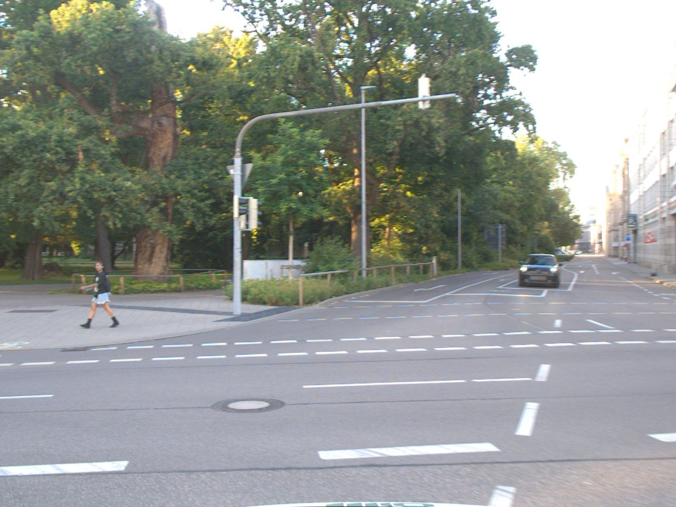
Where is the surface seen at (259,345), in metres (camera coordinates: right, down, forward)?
(-1.52, 1.71, 13.25)

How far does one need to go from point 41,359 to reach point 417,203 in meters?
27.7

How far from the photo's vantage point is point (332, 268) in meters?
25.7

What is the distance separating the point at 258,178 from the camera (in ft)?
81.1

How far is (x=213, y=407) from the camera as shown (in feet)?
24.9

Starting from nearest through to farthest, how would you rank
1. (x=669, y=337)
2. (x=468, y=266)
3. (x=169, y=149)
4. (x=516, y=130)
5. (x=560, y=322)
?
(x=669, y=337) < (x=560, y=322) < (x=169, y=149) < (x=516, y=130) < (x=468, y=266)

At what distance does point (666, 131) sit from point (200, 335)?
4860cm

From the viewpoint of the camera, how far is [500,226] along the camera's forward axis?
200ft

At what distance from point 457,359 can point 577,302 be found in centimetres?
1302

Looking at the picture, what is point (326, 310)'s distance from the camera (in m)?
20.5

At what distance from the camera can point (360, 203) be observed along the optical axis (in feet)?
120

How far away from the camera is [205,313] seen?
20.0 meters

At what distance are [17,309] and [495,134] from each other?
1112 inches

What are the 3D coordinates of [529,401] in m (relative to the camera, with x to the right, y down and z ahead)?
(2.12, 1.56, 7.54)

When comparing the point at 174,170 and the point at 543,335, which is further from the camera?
the point at 174,170

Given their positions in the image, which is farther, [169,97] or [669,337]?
[169,97]

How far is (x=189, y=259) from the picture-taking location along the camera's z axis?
5778 centimetres

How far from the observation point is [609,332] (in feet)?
46.1

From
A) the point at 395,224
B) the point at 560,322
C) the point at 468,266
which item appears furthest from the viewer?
the point at 468,266

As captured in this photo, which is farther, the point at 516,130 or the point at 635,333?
the point at 516,130

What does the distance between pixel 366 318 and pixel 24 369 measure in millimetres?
8801

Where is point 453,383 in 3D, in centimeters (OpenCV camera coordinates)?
(147, 158, 871)

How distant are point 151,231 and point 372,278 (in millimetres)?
9670
